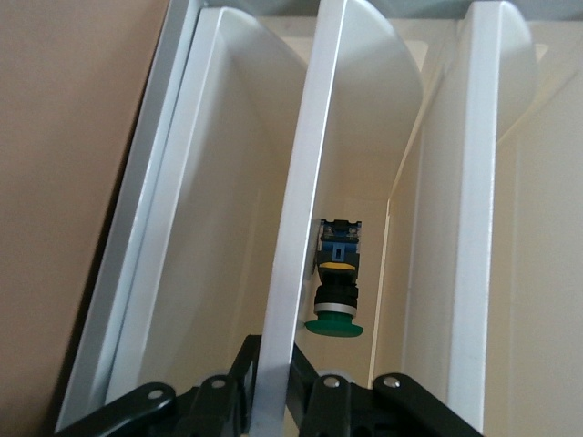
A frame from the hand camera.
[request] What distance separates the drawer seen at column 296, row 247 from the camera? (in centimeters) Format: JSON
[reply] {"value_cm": 13.2}
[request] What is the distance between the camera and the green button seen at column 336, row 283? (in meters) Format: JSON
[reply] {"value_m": 0.226}
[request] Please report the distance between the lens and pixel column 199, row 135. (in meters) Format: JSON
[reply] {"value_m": 0.174}
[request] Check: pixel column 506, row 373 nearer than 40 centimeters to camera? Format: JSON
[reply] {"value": true}
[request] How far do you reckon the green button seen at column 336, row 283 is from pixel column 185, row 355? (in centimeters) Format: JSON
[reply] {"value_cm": 9.9}
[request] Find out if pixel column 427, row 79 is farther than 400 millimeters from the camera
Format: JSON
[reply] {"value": false}
